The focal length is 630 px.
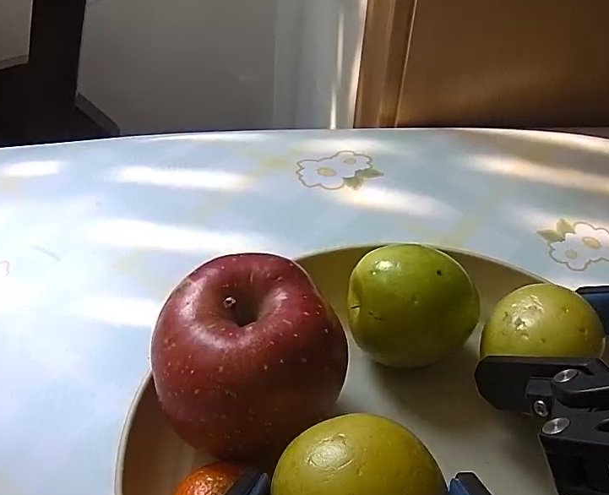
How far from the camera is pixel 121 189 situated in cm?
32.8

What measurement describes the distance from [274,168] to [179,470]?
0.195 m

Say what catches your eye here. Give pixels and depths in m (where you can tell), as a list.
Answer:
- orange (208,486)
- plate (503,288)
- red apple (250,356): 0.172 m

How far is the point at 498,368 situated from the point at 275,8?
0.881 m

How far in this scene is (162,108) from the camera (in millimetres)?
1031

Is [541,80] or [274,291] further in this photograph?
[541,80]

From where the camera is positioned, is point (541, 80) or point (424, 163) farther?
point (541, 80)

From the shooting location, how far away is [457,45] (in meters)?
0.390

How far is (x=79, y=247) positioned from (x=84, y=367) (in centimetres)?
7.4

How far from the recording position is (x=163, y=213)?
31.2 cm

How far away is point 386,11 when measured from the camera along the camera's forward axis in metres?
0.388

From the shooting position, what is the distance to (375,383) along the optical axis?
0.232 m

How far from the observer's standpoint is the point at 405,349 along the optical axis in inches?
8.65

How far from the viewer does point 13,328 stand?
0.252 meters

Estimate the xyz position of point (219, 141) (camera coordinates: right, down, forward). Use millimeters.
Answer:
(-50, -63, 368)

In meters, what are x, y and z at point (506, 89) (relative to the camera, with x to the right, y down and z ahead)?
(0.138, -0.113, 0.417)

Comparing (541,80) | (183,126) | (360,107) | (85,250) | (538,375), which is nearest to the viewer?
(538,375)

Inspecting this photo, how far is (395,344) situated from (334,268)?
4.4 centimetres
